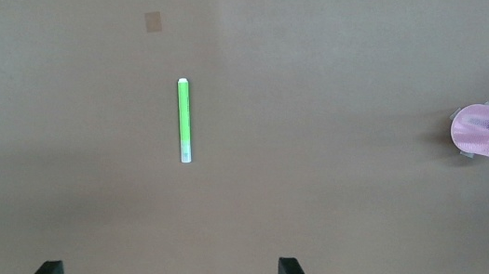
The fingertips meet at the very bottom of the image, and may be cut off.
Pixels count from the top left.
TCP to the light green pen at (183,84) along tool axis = 15.9in
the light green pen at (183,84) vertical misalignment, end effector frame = up 3.8in
